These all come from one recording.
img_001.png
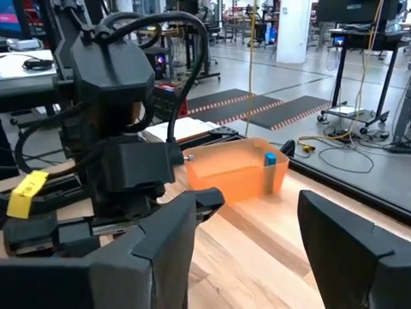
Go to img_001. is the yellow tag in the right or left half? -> left
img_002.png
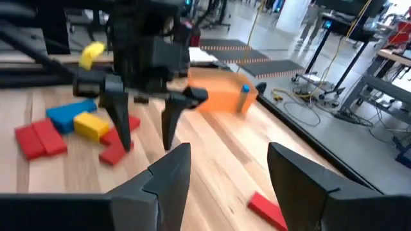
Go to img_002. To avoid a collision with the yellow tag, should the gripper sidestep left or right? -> right
